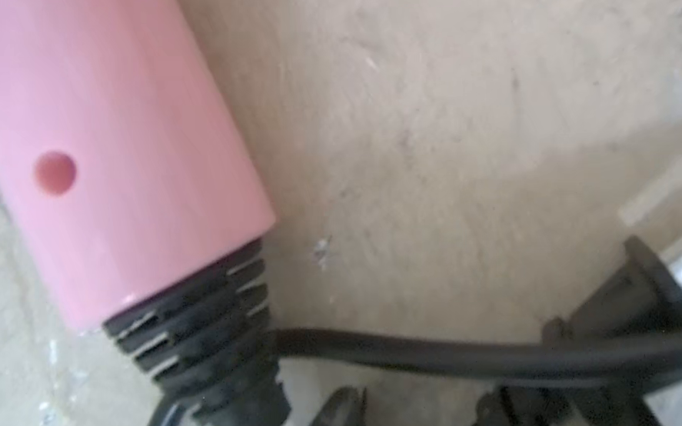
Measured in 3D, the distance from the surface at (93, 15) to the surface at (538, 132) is 77 millimetres.
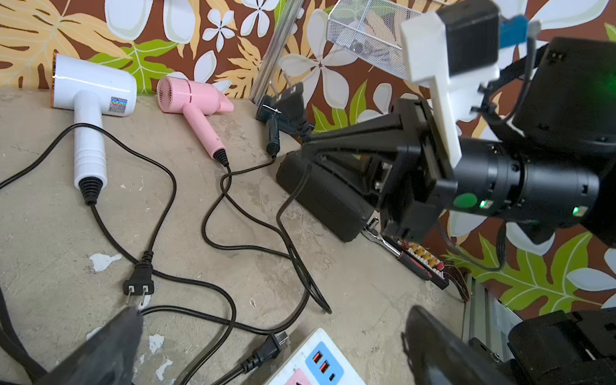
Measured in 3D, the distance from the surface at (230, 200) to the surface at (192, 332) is 197 millimetres.
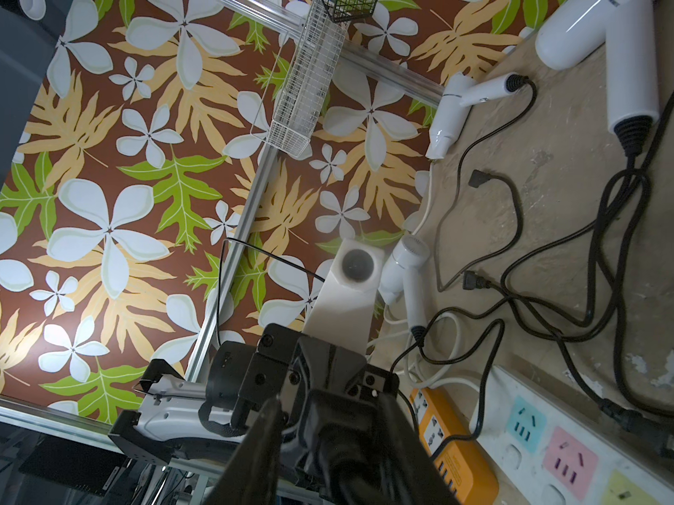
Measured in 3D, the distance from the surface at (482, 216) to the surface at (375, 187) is 352 millimetres.
